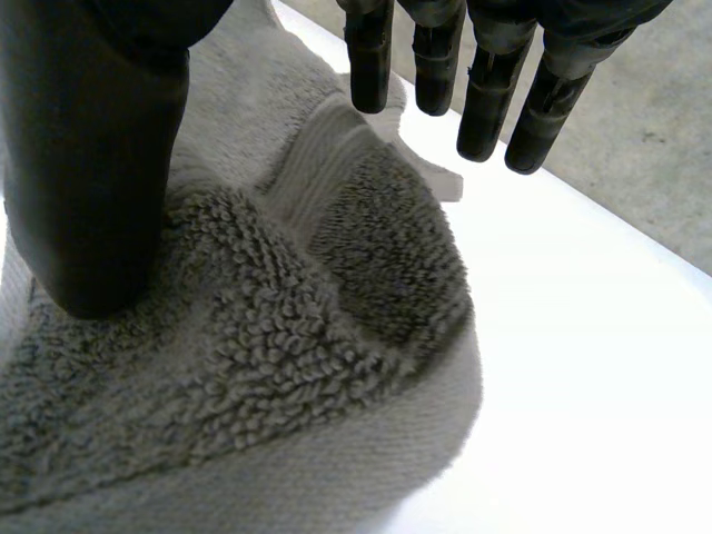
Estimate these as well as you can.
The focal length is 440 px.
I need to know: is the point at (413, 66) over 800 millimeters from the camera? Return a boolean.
false
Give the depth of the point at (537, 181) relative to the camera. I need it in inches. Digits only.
20.4
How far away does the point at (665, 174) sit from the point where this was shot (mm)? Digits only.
595
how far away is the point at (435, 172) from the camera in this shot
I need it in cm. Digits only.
29.3
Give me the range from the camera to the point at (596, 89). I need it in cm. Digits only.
59.0
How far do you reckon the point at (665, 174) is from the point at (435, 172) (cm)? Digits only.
48.4
